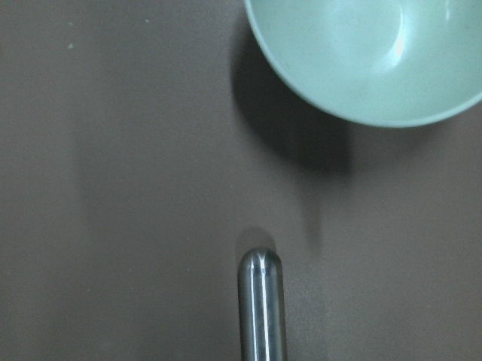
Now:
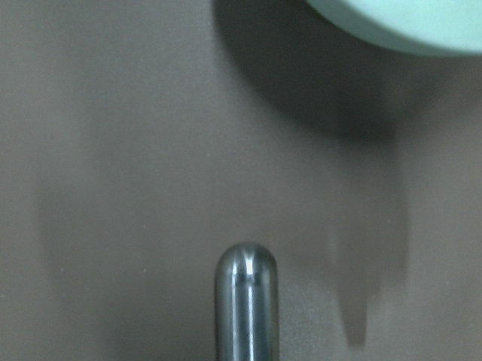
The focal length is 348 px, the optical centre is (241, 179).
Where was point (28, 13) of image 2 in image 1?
[109, 84]
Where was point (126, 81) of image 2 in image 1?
[179, 131]
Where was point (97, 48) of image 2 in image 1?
[159, 108]
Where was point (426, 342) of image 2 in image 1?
[409, 323]
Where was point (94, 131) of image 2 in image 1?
[156, 167]
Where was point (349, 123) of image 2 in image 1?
[344, 157]
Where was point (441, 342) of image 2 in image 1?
[421, 323]
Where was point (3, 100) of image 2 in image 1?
[91, 146]
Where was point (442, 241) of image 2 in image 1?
[418, 245]
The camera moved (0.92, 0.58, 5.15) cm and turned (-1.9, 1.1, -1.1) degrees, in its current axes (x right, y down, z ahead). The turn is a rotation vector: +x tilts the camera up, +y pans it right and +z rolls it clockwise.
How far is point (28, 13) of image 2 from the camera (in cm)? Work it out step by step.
Same point in image 1: (109, 84)
Lens distortion: small
Without the rotation = (109, 84) rotated by (1.9, -1.1, 1.1) degrees = (102, 68)
Parallax in x = 102 - 28 = 74 px
Pixels from centre = 102 - 241 = -139 px
Depth = (focal length * move right - pixels from centre * move ahead) / parallax = (348 * 0.92 - (-139) * 5.15) / 74 = (320.16 - (-715.85)) / 74 = 1036.01 / 74 = 14.0 cm
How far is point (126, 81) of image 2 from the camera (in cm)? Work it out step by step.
Same point in image 1: (179, 131)
Lens distortion: small
Without the rotation = (179, 131) rotated by (1.9, -1.1, 1.1) degrees = (173, 118)
Parallax in x = 173 - 126 = 47 px
Pixels from centre = 173 - 241 = -68 px
Depth = (focal length * move right - pixels from centre * move ahead) / parallax = (348 * 0.92 - (-68) * 5.15) / 47 = (320.16 - (-350.2)) / 47 = 670.36 / 47 = 14.3 cm
